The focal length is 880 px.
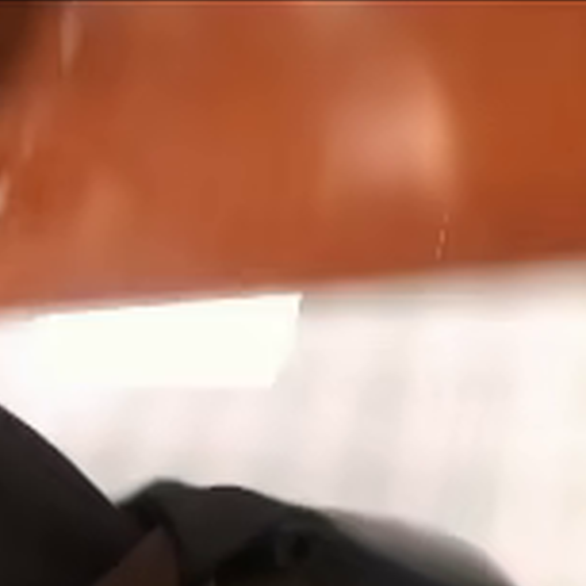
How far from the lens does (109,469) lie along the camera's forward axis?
0.731 meters

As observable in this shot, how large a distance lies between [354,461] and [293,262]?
7.93 inches

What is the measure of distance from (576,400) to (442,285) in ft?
0.473

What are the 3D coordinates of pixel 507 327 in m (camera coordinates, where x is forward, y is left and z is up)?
(0.676, -0.158, -0.027)

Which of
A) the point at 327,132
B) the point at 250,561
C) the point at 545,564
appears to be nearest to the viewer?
the point at 250,561

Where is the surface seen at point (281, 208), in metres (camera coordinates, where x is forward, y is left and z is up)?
(0.789, 0.011, 0.074)

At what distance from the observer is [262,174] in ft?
2.621

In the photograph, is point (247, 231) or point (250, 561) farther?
point (247, 231)

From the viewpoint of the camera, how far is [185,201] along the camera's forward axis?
828 mm

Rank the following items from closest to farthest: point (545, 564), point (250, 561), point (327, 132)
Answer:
point (250, 561) → point (545, 564) → point (327, 132)

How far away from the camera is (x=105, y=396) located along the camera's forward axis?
780 mm

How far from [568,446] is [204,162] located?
1.332 feet

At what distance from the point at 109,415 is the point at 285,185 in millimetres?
257

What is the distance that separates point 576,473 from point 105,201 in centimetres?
50.2

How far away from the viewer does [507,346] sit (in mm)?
667

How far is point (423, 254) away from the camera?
73.8 cm

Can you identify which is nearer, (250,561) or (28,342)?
(250,561)

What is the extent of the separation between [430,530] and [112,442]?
288 millimetres

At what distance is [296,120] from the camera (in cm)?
78.7

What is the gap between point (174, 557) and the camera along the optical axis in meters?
0.165

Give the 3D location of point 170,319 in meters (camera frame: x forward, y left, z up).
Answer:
(0.802, 0.112, -0.024)

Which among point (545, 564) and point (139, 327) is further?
point (139, 327)

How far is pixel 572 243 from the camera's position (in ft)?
2.284
